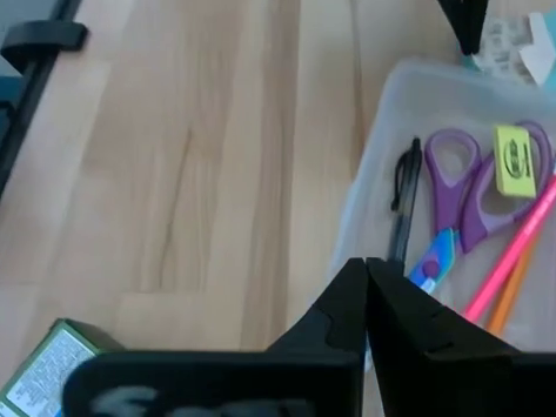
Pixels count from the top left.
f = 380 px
<question>How far left or right, up or down, and forward or back must the fingertips move to reach the orange pencil at (x=510, y=287)?</question>
<answer>Right 88 millimetres, down 56 millimetres, forward 80 millimetres</answer>
<question>In this picture, the black pen is left of the gripper or right?</question>
<answer>Right</answer>
<question>Tell me the gap between the fingertips and the pink-red pencil at (x=523, y=234).</question>
<answer>142 millimetres</answer>
<question>At what distance from the camera does the black pen appear?</question>
<answer>224 millimetres</answer>
